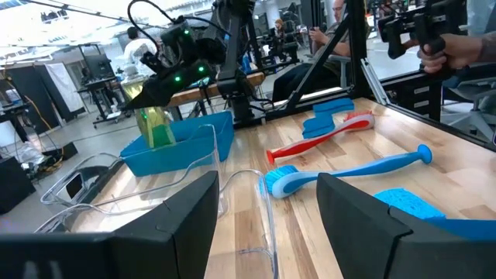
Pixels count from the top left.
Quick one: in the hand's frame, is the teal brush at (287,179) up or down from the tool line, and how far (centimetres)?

Down: 13.8 centimetres

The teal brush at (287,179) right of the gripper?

Yes

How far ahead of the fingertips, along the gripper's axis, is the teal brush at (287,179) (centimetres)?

26.2 centimetres

